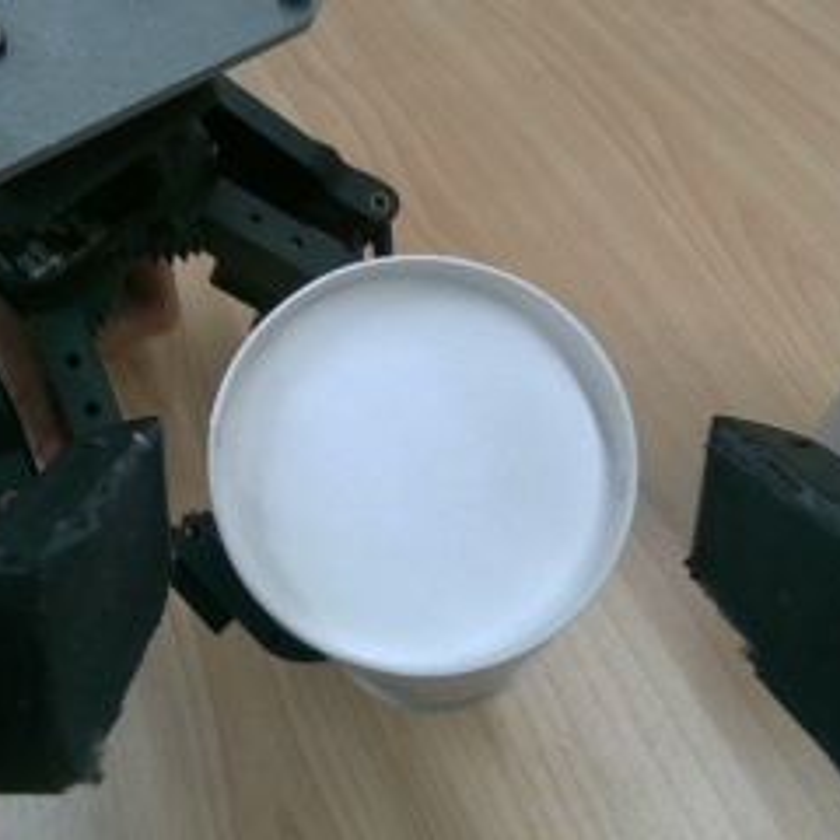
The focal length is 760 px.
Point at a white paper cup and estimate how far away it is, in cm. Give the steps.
Location: (421, 432)
Edges: (272, 615), (569, 318)
Size in pixels = √((569 − 272)² + (615 − 318)²) = 420 px
Physical size ≈ 7.3 cm
Distance from the camera = focal length × physical size / size in pixels = 760 × 7.3 / 420 = 13.2 cm
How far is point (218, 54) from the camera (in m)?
0.133
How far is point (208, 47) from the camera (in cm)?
13.3
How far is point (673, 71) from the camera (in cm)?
35.5
